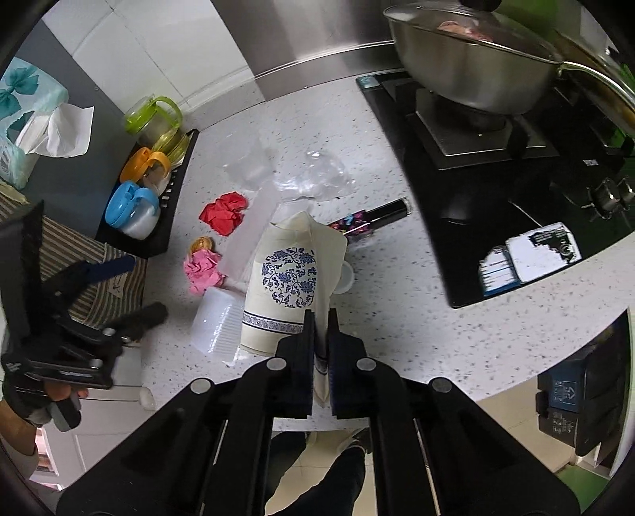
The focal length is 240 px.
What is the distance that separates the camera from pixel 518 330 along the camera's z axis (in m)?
0.17

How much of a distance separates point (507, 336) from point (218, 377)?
0.985 ft

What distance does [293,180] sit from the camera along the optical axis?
277mm

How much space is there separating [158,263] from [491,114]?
52.7cm

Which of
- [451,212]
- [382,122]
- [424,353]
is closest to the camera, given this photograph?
[424,353]

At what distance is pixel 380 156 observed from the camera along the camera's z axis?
28.3cm

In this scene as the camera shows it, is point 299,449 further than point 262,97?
Yes

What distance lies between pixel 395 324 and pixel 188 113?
0.54 metres

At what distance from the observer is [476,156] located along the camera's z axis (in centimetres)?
23.1

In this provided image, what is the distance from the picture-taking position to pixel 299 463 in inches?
31.21

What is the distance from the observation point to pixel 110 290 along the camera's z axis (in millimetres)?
251

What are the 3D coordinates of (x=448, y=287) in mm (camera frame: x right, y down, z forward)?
(120, 28, 201)

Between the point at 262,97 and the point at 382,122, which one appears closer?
the point at 382,122

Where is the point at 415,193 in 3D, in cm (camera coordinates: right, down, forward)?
(10.8, -7.0, 24.6)

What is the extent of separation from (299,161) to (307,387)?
0.30 meters

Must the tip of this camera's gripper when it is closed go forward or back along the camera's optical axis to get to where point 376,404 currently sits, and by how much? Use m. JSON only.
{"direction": "back", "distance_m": 0.069}

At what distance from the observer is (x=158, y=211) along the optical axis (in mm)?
358

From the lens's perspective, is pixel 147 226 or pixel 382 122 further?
pixel 147 226

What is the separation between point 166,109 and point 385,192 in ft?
1.48

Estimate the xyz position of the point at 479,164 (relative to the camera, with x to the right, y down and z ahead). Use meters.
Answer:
(0.193, -0.110, 0.229)

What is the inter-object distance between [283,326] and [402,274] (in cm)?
13.0

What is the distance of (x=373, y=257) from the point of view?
238mm

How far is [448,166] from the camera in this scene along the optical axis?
238mm

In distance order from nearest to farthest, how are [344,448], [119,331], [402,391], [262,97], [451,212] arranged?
[402,391] < [119,331] < [451,212] < [262,97] < [344,448]

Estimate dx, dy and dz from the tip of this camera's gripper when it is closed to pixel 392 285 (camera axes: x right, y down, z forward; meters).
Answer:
(0.070, -0.010, 0.093)

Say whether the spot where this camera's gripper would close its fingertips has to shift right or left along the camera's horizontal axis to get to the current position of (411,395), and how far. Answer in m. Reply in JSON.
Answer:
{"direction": "right", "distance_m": 0.030}

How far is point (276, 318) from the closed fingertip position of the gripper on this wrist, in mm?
33
